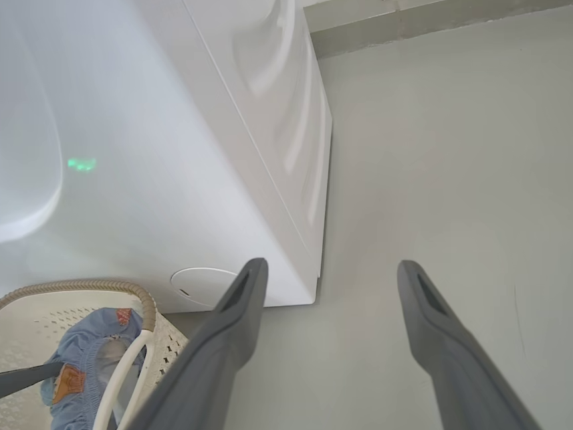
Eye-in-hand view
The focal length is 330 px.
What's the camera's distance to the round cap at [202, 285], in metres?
0.392

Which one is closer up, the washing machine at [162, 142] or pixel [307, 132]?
washing machine at [162, 142]

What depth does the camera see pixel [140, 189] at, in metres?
0.275

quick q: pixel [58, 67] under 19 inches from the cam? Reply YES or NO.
YES

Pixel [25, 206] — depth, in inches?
13.5

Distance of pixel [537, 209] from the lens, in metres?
0.392

